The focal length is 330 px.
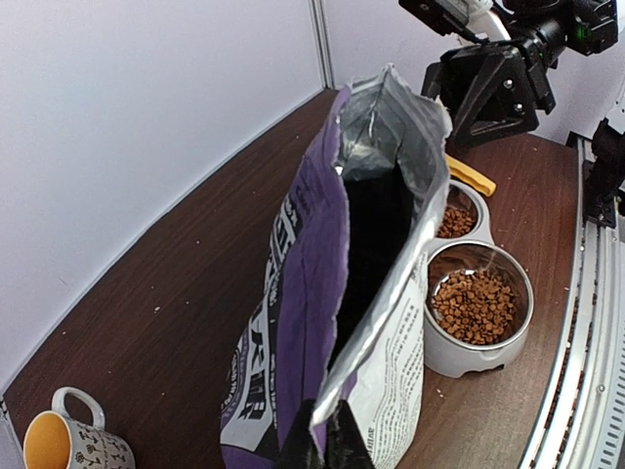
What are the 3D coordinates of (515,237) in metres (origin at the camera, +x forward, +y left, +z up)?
(0.453, -0.305, 0.010)

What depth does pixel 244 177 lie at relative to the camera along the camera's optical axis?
0.65 meters

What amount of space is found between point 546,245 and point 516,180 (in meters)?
0.16

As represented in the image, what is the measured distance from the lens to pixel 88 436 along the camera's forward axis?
25.1 cm

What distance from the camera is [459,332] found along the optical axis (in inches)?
13.45

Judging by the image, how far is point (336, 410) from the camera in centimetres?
8.2

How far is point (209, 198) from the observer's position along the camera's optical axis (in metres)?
0.62

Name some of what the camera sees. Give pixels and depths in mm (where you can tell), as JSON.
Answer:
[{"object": "bag", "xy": [337, 323]}, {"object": "kibble", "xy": [476, 306], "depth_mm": 349}]

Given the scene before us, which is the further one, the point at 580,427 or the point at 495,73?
the point at 580,427

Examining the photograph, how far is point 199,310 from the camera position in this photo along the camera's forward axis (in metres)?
0.45

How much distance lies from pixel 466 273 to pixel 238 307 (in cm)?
31.1

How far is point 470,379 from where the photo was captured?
13.09 inches

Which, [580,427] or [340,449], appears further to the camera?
[580,427]

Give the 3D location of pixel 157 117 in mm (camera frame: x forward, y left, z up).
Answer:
(552, 315, 245)

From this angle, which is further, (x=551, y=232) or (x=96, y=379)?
(x=551, y=232)

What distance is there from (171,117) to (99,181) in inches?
7.48

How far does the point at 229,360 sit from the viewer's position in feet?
1.29

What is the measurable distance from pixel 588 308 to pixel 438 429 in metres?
0.28
